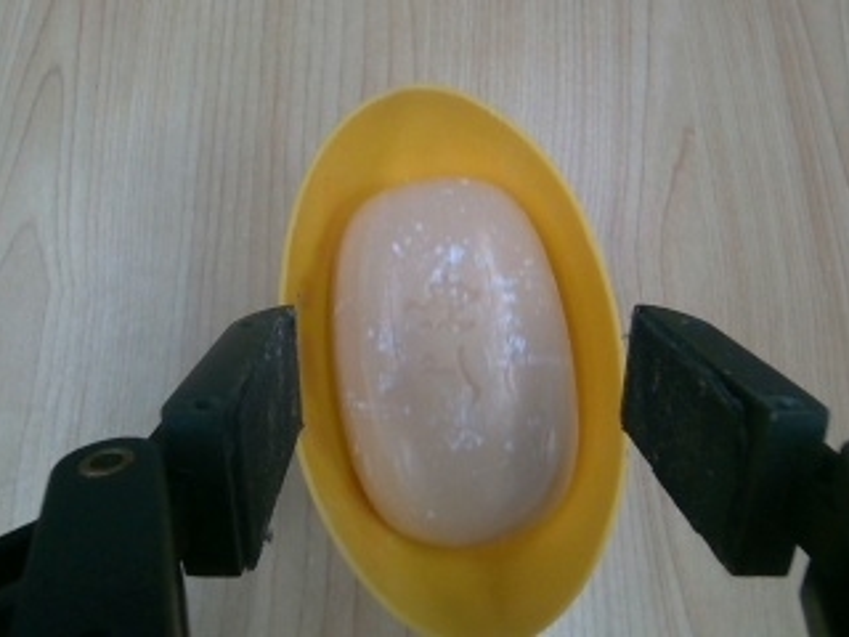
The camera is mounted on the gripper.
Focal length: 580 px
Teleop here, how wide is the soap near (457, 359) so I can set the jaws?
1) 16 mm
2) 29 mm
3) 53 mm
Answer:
3
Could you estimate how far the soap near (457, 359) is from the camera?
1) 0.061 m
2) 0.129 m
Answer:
2
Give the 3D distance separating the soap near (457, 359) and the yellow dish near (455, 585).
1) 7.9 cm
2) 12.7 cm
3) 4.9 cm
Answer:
3
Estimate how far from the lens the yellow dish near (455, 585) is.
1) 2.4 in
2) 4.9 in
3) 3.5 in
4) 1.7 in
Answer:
2
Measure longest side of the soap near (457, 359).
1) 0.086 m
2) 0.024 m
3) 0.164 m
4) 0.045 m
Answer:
1
